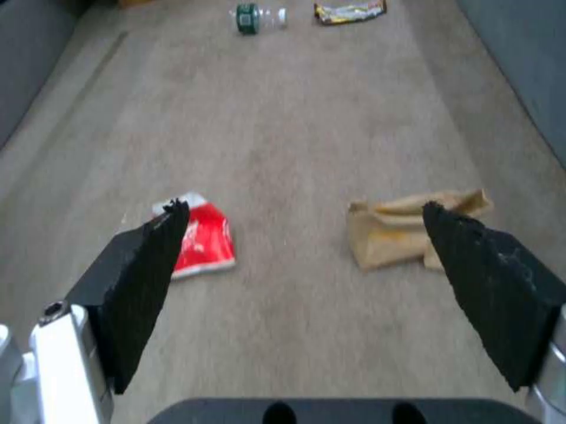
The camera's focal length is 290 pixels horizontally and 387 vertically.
Query: I need to know if the point at column 379, row 305 is closer than 20 cm to the camera. Answer yes or no.
Result: no
Query: how far the point at column 401, row 33 from the point at column 55, row 209
Report lengths in cm. Round it. Number only.
Result: 86
Query: Which lies at a shorter distance from the camera: the point at column 55, row 209 or the point at column 445, row 348?
Result: point at column 445, row 348
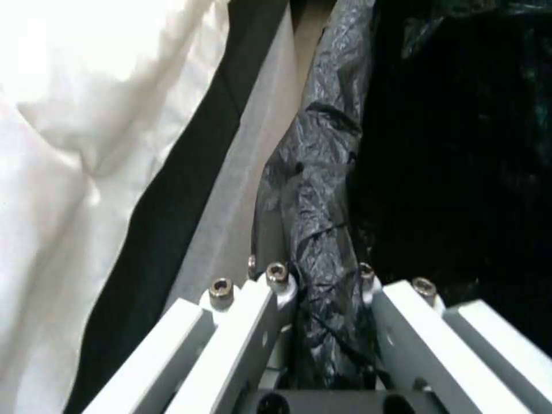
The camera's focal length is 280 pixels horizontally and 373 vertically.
Query: I need to know if the point at column 49, row 259 is closer than 8 cm to the camera. Answer yes or no.
Result: no
Query: how far the point at column 195, row 146 from the point at column 95, row 96
Report lengths in cm. Round it. Number only.
Result: 17
Query: Which lies at a shorter distance from the camera: the point at column 264, row 150 or the point at column 222, row 255?
Result: point at column 222, row 255
